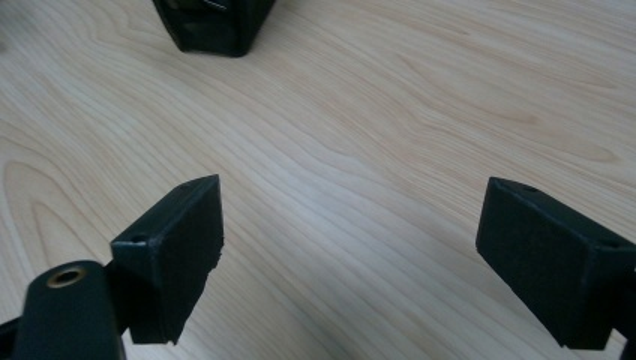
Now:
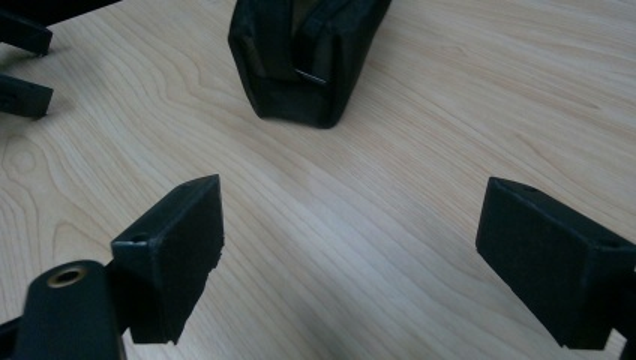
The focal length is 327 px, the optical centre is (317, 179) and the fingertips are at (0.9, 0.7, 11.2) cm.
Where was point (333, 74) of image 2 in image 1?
[234, 1]
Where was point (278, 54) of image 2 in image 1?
out of view
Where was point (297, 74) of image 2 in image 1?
[202, 2]
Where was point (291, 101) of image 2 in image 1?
[205, 33]
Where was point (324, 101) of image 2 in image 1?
[233, 30]
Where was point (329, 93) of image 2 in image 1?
[234, 21]
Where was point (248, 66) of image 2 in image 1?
[162, 1]
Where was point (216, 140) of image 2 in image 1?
[141, 70]
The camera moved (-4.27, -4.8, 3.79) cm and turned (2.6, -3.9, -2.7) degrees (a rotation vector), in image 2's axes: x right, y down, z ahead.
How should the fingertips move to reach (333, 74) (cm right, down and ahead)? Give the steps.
Same point in image 1: (234, 1)
Lens distortion: small
Without the rotation = (234, 1) rotated by (-2.6, 3.9, 2.7) degrees = (267, 19)
Disparity in x = 267 − 333 = -66 px
Pixels from centre = 267 − 317 = -50 px
Depth = (focal length × move right − pixels from centre × move ahead) / disparity = (327 × (-4.27) − (-50) × 3.79) / (-66) = (-1396.29 − (-189.5)) / (-66) = -1206.79 / (-66) = 18.3 cm
Right of the camera = (x − centre x) × depth / focal length = (333 − 317) × 18.3 / 327 = 0.9 cm
Down from the camera = (y − centre y) × depth / focal length = (74 − 179) × 18.3 / 327 = -5.9 cm
Offset = (right, down, depth) − fingertips = (0.9, -5.9, 18.3) − (0.9, 0.7, 11.2) = (0.0, -6.6, 7.1) cm
Would closing now pinch that exact spot? no
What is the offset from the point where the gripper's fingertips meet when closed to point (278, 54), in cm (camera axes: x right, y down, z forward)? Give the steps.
Same point in image 1: out of view, so can't triangulate
Depth ≈ 16.3 cm
Right of the camera = (x − centre x) × depth / focal length = (278 − 317) × 16.3 / 327 = -1.9 cm
Down from the camera = (y − centre y) × depth / focal length = (54 − 179) × 16.3 / 327 = -6.2 cm
Offset = (right, down, depth) − fingertips = (-1.9, -6.2, 16.3) − (0.9, 0.7, 11.2) = (-2.8, -6.9, 5.1) cm
Would closing now pinch that exact spot? no
